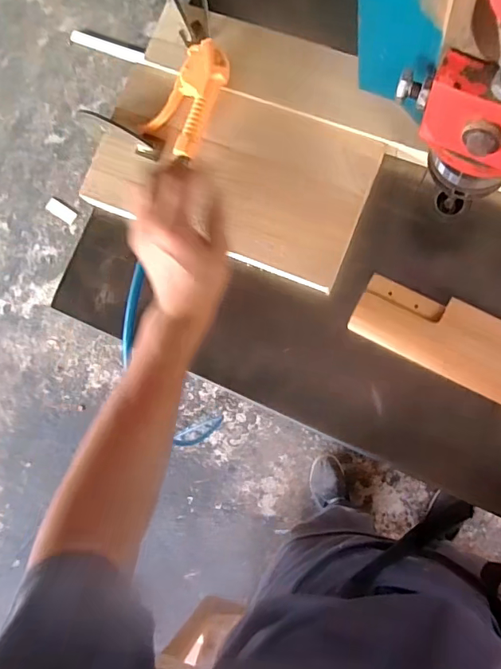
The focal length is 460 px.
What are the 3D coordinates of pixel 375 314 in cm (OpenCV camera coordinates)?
(14.1, -2.0, 49.7)

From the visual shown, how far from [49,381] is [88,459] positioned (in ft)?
4.450

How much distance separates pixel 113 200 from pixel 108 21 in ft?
5.135

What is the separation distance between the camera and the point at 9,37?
1.882m

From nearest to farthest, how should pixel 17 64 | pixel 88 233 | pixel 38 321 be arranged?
1. pixel 88 233
2. pixel 38 321
3. pixel 17 64

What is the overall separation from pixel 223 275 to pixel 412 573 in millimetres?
363

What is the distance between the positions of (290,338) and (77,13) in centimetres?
181.6

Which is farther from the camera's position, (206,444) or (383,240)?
(206,444)

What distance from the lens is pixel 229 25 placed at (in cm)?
58.4

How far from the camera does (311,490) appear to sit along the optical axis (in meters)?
1.351

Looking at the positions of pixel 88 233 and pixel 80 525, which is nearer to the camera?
pixel 80 525

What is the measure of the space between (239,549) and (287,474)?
277 millimetres

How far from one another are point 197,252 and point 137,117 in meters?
0.251

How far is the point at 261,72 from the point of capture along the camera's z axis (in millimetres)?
561

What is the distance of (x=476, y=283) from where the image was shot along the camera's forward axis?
53.5 centimetres

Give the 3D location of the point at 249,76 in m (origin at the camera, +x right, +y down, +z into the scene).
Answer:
(0.005, -0.289, 0.558)

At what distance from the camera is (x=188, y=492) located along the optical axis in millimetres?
1484

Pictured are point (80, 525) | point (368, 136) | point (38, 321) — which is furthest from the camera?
point (38, 321)

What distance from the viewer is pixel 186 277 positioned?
0.443m

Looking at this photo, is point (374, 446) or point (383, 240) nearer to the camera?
point (374, 446)

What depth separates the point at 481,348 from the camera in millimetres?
468

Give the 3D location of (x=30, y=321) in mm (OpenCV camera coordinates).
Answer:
(-737, -29, 1715)

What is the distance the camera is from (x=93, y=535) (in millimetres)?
388
